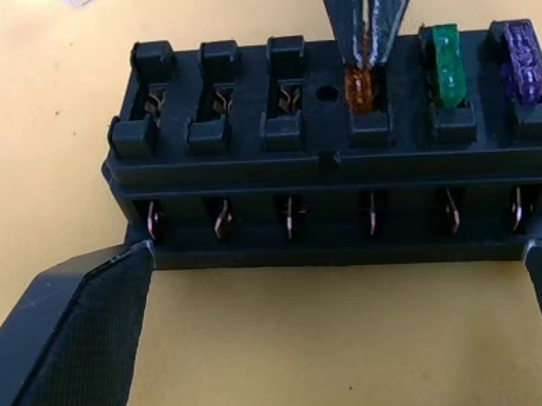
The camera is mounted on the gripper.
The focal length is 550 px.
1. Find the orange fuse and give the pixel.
(x=360, y=93)
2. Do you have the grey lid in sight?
No
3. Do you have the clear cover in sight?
No
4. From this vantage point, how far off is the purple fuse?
0.10 m
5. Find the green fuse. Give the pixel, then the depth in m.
(x=444, y=78), 0.10 m
